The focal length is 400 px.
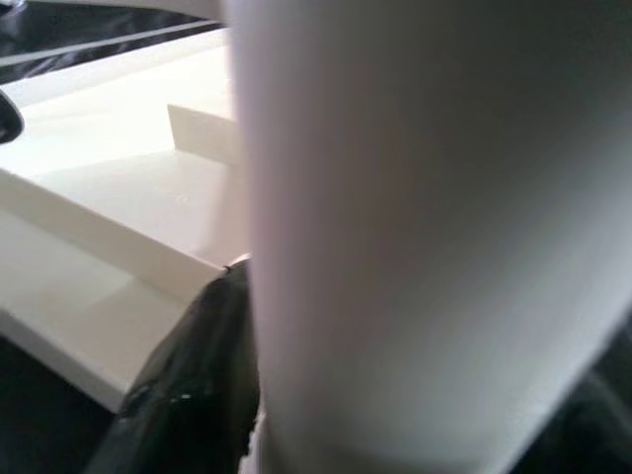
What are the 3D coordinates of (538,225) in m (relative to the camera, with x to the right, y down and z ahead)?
(0.032, -0.001, 0.058)

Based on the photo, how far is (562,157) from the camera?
0.053 metres

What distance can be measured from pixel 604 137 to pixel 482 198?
0.051ft

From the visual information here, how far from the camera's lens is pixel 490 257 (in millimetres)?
59

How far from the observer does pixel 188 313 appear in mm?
71

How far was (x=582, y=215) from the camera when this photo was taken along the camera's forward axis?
0.055m

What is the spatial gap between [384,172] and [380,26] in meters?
0.017

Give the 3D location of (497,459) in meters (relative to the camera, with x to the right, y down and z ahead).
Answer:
(0.027, 0.034, 0.059)

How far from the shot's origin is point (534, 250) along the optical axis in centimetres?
6.0

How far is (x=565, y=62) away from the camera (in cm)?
4.5

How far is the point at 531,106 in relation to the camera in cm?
4.9

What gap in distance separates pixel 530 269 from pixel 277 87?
0.163 ft

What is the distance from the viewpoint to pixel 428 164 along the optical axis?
0.169ft

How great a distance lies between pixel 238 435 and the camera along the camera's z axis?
0.211ft

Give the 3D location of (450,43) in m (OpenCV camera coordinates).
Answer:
(0.015, -0.021, 0.046)

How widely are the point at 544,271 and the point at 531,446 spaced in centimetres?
2.6
